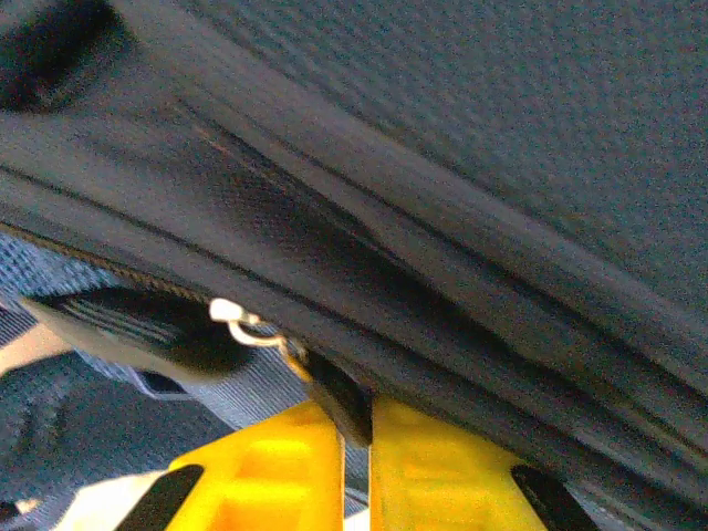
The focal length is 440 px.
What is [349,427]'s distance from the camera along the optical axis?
0.247 feet

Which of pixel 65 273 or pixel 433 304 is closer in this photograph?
pixel 433 304

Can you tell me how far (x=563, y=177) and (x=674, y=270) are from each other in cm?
2.0

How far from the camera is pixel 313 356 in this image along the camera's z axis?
77mm

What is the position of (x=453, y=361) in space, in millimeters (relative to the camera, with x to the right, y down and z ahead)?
(17, 16, 71)

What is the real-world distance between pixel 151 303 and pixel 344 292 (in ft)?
0.203

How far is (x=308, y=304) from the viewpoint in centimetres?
7.2

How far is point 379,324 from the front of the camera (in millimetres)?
71

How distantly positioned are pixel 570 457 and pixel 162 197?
77 mm

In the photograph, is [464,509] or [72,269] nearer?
[464,509]

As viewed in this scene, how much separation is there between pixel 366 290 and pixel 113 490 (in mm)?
180

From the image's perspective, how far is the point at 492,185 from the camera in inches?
2.39

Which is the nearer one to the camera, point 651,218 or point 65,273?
point 651,218

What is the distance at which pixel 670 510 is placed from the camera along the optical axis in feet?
0.219

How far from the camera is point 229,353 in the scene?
107mm

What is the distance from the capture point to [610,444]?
0.068 m

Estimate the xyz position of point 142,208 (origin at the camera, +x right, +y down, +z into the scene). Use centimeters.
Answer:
(-3.5, -0.9, 7.1)
